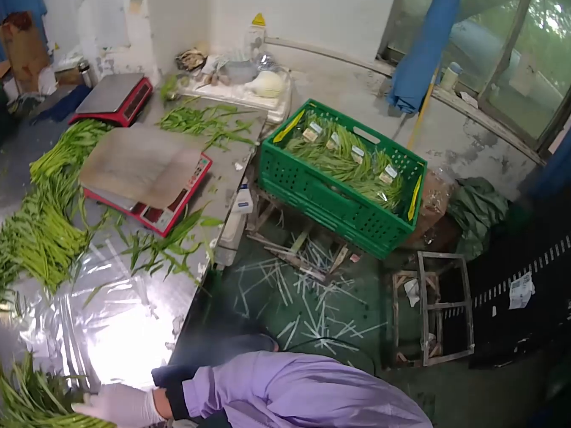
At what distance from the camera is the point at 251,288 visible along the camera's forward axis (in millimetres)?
1401

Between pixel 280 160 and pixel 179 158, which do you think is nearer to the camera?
pixel 179 158

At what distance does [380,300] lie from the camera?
4.902 feet

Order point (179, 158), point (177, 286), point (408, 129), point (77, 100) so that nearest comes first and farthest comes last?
point (177, 286) < point (179, 158) < point (77, 100) < point (408, 129)

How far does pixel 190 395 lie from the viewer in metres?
0.29

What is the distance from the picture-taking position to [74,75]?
97.3cm

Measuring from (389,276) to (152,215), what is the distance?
4.503 feet

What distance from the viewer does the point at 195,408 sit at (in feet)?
0.93

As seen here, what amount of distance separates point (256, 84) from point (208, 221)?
667 millimetres

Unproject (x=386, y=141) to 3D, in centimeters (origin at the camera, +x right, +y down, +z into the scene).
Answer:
(43.9, -29.7, 102.3)

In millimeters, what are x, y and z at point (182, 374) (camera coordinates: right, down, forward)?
(-149, 257, 327)

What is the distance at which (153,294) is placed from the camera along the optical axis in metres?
0.58

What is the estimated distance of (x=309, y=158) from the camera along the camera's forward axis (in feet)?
3.12

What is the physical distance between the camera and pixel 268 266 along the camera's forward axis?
1.50 meters

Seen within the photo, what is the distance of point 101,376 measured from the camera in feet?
1.35

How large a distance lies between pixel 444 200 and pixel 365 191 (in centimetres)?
92.0

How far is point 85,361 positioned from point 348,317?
1.34m

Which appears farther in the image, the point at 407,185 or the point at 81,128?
the point at 407,185

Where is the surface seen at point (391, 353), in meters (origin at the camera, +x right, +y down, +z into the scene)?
(0.662, 0.831, 1.301)

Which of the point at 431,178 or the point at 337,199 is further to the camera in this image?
the point at 431,178

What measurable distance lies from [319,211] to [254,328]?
0.72m

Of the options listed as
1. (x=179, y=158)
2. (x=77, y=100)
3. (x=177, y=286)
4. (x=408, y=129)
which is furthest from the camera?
(x=408, y=129)

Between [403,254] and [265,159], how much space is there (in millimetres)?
1159
